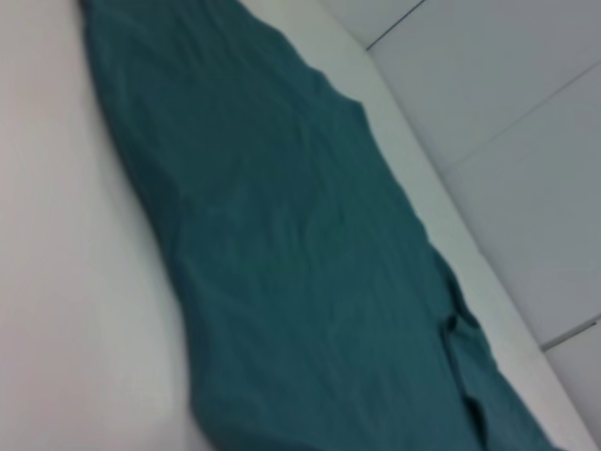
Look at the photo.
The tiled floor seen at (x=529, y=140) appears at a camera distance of 43.2 in.
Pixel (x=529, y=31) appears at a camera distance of 45.6 in.
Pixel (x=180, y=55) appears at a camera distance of 18.5 in.
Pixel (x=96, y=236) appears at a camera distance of 10.8 in.
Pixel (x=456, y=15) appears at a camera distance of 50.0 in.
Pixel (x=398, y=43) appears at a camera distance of 53.1 in.
